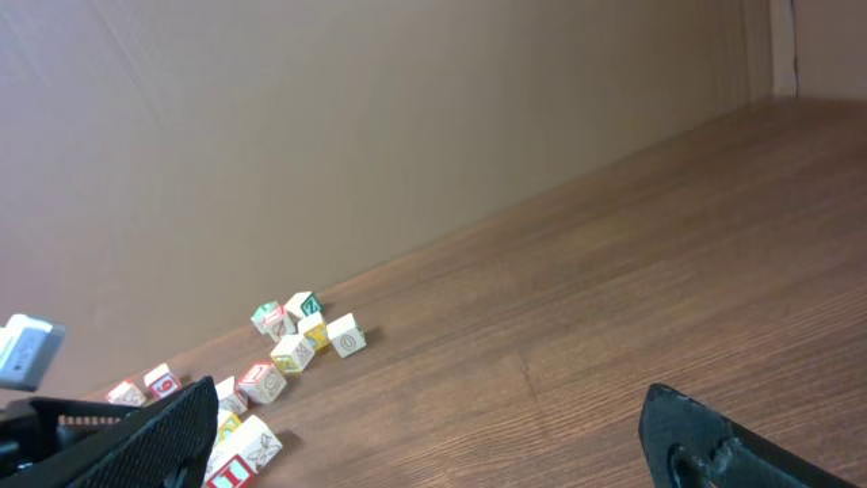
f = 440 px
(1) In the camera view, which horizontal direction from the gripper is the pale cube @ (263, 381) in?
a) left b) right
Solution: a
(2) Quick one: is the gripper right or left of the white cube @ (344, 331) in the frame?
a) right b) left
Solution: a
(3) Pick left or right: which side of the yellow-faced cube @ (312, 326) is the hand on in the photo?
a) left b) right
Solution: b
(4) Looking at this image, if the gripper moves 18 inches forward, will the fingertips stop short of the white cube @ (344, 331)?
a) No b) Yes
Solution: a
